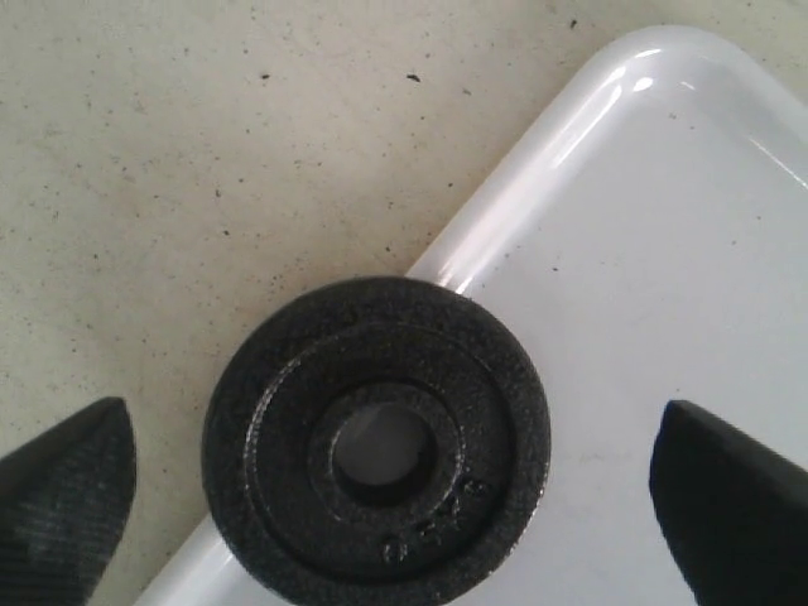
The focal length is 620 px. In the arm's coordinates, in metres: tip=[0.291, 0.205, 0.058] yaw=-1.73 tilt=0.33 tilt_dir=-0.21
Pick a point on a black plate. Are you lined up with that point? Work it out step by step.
Black plate: at (380, 448)
Going straight down, the gripper lands at: (393, 397)
Offset right in the picture ~ -0.003 m
Offset up in the picture ~ -0.018 m
Picture right, in the arm's axes = (cos(yaw), sin(yaw)) = (cos(-1.73), sin(-1.73)) = (-0.159, -0.987)
Picture up, in the arm's axes = (-sin(yaw), cos(yaw)) = (0.987, -0.159)
Move = offset right * picture right + offset up * picture up = -0.003 * (-0.159, -0.987) + (-0.018) * (0.987, -0.159) = (-0.017, 0.006) m
Target = tip + move = (0.291, 0.205) + (-0.017, 0.006) = (0.274, 0.211) m
Distance to move = sqrt((-0.017)**2 + 0.006**2) = 0.018 m
Lined up (within 0.02 m)? 0.018 < 0.02, so yes
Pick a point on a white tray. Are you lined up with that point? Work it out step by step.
White tray: at (657, 251)
Going straight down, the gripper lands at: (393, 397)
Offset right in the picture ~ 0.079 m
Offset up in the picture ~ 0.039 m
Picture right, in the arm's axes = (cos(yaw), sin(yaw)) = (cos(-1.73), sin(-1.73)) = (-0.159, -0.987)
Picture up, in the arm's axes = (-sin(yaw), cos(yaw)) = (0.987, -0.159)
Move = offset right * picture right + offset up * picture up = 0.079 * (-0.159, -0.987) + 0.039 * (0.987, -0.159) = (0.026, -0.084) m
Target = tip + move = (0.291, 0.205) + (0.026, -0.084) = (0.317, 0.121) m
Distance to move = sqrt(0.026**2 + (-0.084)**2) = 0.088 m
Lined up (within 0.02 m)? 0.088 >= 0.02, so no
